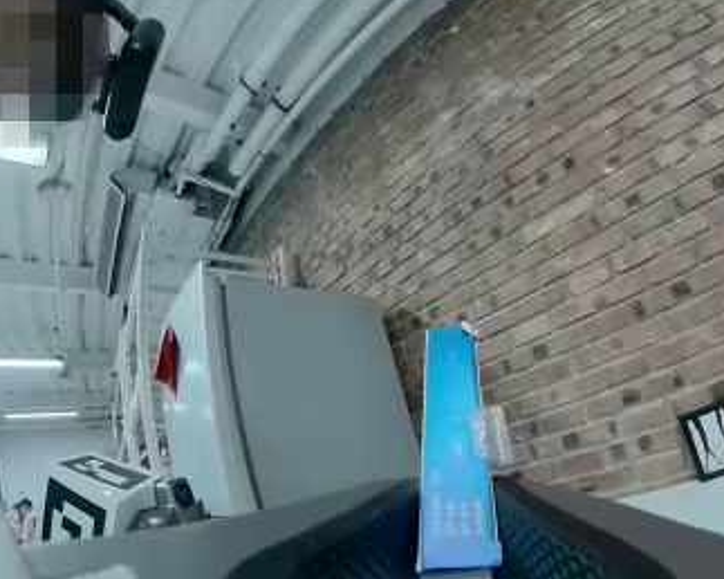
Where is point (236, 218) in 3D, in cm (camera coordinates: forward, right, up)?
(242.5, -87.9, 48.8)

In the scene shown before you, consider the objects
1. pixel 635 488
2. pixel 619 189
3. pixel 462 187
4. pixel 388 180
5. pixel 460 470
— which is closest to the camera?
pixel 460 470

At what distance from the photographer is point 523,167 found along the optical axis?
84.8 centimetres

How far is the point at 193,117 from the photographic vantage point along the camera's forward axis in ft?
5.543

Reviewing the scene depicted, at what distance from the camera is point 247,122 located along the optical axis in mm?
1801

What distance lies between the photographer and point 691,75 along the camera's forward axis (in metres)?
0.508

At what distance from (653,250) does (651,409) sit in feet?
1.193

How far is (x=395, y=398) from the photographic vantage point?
0.977 m

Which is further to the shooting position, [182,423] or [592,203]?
[182,423]

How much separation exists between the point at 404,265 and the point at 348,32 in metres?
0.996

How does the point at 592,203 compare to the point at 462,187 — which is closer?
the point at 592,203

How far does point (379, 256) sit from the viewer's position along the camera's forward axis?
1250mm

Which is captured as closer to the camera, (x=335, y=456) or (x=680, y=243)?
(x=680, y=243)

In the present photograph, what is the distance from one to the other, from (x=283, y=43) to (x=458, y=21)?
2.248 ft

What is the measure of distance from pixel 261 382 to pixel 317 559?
73.6 centimetres

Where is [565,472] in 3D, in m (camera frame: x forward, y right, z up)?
(0.654, 0.476, -0.450)

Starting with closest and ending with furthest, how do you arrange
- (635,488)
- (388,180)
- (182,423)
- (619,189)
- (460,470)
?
1. (460,470)
2. (635,488)
3. (619,189)
4. (182,423)
5. (388,180)

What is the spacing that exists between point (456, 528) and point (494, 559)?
0.050 feet

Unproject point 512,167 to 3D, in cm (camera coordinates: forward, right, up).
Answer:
(87.5, 40.6, 35.6)

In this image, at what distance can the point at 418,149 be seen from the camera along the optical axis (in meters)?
1.173

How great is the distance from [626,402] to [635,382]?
0.052 meters

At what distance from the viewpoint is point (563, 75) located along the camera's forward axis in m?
0.777

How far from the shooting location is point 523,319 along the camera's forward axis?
31.48 inches
